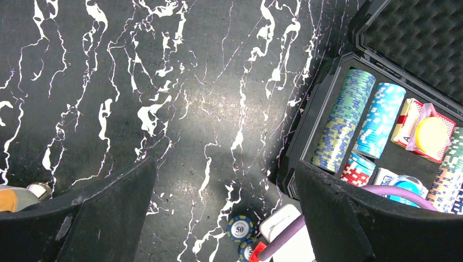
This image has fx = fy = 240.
* **camera depth of the yellow disc:** 31.5 cm.
* **TCP lateral offset to the yellow disc:** Right 27.8 cm.
